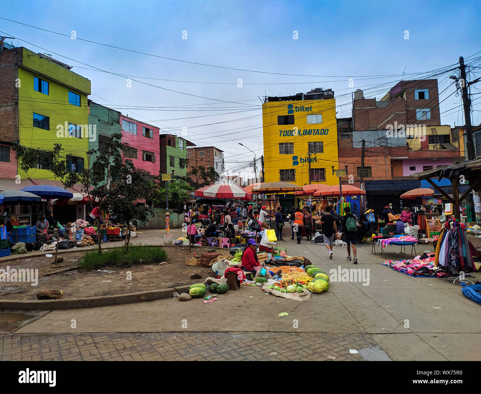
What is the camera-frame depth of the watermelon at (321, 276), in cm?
789.8
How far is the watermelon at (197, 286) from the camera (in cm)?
729.7
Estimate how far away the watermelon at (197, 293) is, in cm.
703.1
